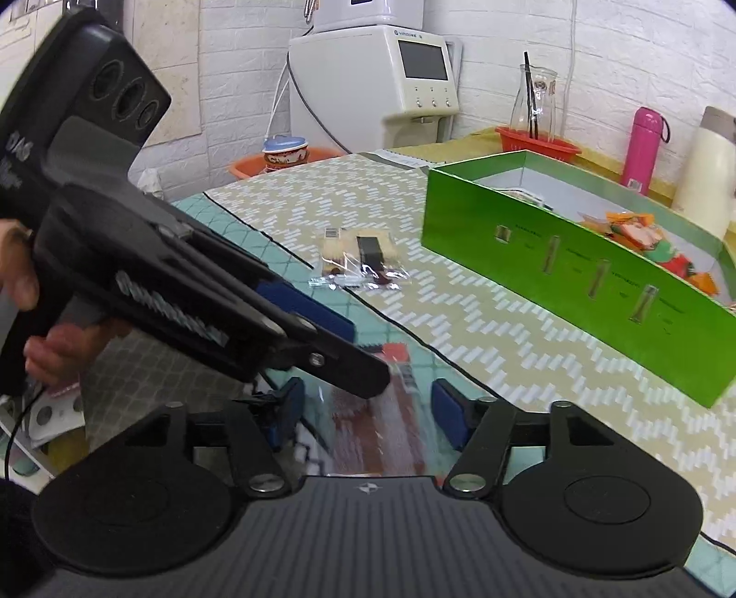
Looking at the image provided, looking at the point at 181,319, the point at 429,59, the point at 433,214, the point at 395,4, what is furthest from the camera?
the point at 429,59

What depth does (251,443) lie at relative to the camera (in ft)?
0.233

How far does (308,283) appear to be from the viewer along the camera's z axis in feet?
0.806

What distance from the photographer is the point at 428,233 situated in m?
0.284

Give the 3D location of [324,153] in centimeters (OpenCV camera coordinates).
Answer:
(-11.8, -37.7, 82.6)

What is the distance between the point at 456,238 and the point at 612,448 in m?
0.223

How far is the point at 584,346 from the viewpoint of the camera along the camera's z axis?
19.7 cm

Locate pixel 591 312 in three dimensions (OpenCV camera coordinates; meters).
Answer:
(0.151, 0.009, 0.199)

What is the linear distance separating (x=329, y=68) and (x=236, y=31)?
35.9 centimetres

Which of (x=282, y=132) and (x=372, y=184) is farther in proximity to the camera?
(x=282, y=132)

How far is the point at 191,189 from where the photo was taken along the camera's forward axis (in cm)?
90.8

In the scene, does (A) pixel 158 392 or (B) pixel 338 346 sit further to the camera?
(A) pixel 158 392

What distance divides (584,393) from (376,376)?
127mm

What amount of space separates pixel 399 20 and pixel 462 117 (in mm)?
316

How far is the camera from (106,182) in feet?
0.337

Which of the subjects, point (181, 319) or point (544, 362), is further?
point (544, 362)

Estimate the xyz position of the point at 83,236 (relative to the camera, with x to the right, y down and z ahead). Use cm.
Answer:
(-7.0, -1.5, 6.2)

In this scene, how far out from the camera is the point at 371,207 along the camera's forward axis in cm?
36.3

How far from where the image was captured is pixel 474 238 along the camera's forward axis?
0.251 m

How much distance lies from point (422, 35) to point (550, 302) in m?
0.756

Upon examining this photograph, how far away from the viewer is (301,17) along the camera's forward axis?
0.827m

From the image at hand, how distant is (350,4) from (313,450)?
36.57 inches

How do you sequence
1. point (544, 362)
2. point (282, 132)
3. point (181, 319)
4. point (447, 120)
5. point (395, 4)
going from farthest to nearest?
point (282, 132)
point (447, 120)
point (395, 4)
point (544, 362)
point (181, 319)
